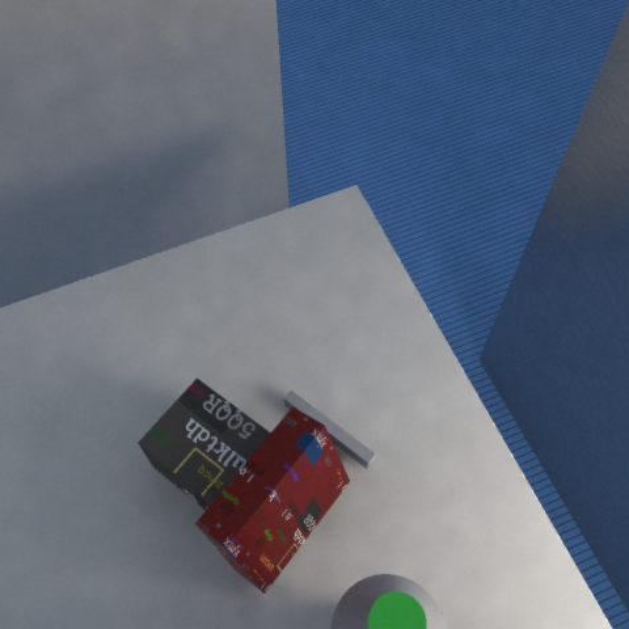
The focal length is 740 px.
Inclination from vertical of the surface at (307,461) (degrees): 18°
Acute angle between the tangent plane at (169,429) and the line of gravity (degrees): 90°
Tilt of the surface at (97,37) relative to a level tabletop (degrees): 90°
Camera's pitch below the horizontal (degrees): 61°
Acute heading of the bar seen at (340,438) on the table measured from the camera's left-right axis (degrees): 39°
